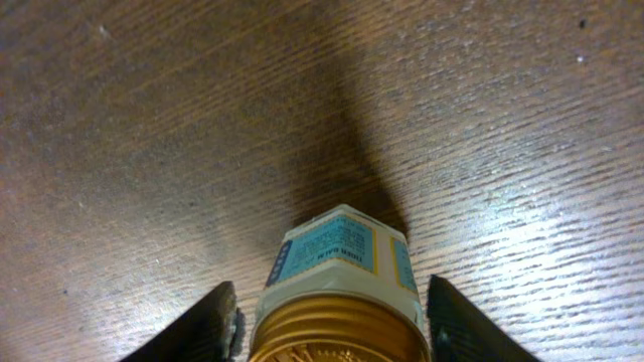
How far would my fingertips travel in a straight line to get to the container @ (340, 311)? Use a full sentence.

Measured from the fingertips, the container is 1.1 inches away.

